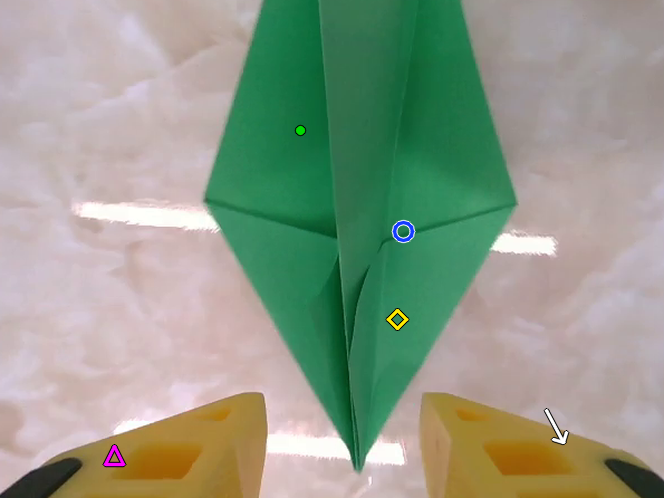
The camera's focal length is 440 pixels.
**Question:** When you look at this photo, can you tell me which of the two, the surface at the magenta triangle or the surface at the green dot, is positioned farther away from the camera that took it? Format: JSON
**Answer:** {"result": "surface at the green dot"}

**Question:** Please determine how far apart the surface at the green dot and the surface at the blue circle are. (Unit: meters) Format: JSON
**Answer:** {"result_m": 0.055}

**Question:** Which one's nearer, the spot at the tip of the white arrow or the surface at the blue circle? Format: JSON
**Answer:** {"result": "spot at the tip of the white arrow"}

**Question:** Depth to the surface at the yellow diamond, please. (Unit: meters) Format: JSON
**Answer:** {"result_m": 0.174}

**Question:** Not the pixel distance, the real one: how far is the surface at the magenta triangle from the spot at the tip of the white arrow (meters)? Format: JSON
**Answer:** {"result_m": 0.068}

